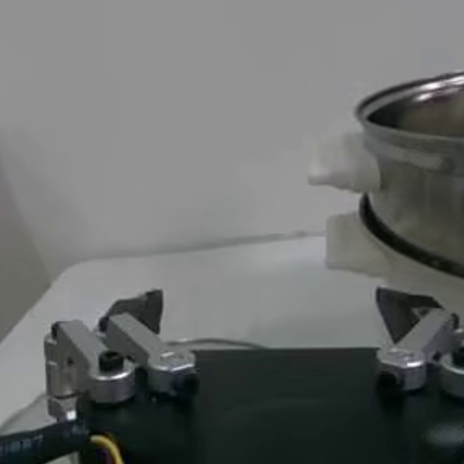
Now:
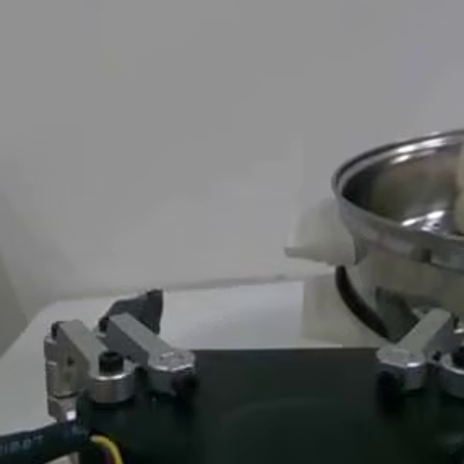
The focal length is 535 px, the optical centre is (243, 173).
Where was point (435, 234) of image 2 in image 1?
[461, 141]
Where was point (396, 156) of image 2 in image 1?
[421, 93]
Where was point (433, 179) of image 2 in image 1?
[459, 117]
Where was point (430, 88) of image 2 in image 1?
[452, 36]
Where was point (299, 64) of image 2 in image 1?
[316, 14]
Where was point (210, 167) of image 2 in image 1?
[228, 124]
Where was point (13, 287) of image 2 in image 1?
[36, 249]
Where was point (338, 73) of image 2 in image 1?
[356, 23]
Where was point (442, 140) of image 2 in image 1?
out of view
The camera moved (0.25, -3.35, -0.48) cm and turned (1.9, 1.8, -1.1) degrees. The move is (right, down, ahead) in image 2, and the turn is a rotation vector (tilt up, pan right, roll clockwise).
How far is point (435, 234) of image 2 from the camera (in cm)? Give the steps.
Same point in image 1: (461, 141)
Lens distortion: small
With the camera's turn undone = (461, 141) rotated by (-1.9, -1.8, 1.1) degrees = (442, 163)
Parallax in y = 163 - 234 = -71 px
Pixels from centre = 163 - 173 = -10 px
Depth = (focal length · move down - pixels from centre · move ahead) / parallax = (535 · (-3.35) - (-10) · (-0.48)) / (-71) = (-1792.25 - 4.8) / (-71) = -1797.05 / (-71) = 25.3 cm
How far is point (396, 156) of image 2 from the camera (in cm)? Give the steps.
Same point in image 1: (421, 93)
Lens distortion: small
With the camera's turn undone = (421, 93) rotated by (-1.9, -1.8, 1.1) degrees = (403, 115)
Parallax in y = 115 - 156 = -41 px
Pixels from centre = 115 - 173 = -58 px
Depth = (focal length · move down - pixels from centre · move ahead) / parallax = (535 · (-3.35) - (-58) · (-0.48)) / (-41) = (-1792.25 - 27.84) / (-41) = -1820.09 / (-41) = 44.4 cm
